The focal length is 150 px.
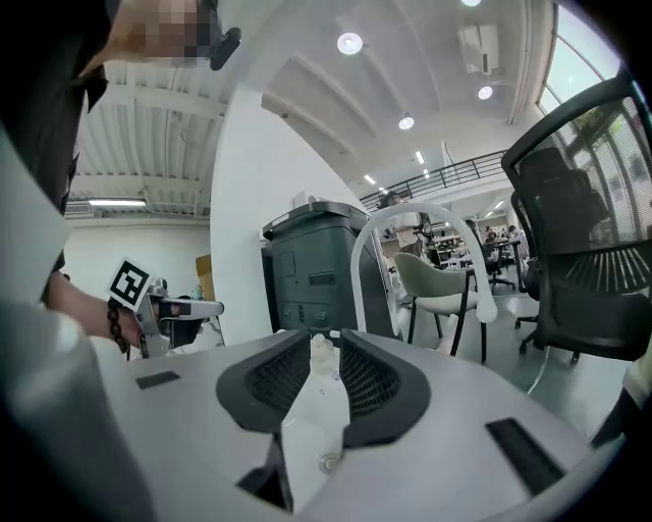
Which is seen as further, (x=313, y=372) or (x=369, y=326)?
(x=369, y=326)

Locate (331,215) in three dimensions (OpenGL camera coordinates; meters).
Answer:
(0.015, 0.167, -0.593)

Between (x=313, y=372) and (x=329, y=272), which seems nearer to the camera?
(x=313, y=372)

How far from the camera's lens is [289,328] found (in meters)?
0.731

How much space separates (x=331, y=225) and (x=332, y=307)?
31.9cm

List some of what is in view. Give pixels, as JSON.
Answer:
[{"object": "bottle", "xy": [323, 355]}]

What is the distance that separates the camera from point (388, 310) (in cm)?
78.6

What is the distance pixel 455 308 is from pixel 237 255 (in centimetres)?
111.8

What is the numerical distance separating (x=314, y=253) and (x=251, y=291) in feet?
1.290

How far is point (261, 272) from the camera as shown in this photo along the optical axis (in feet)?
2.559

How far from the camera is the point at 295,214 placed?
23.07 inches

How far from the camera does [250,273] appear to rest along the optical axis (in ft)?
2.413

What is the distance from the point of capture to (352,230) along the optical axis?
0.626 meters

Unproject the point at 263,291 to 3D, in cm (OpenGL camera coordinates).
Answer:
(-34.0, -17.3, -77.1)

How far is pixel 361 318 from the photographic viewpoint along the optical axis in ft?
0.843

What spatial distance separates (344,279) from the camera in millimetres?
581

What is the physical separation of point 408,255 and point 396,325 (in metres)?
0.430
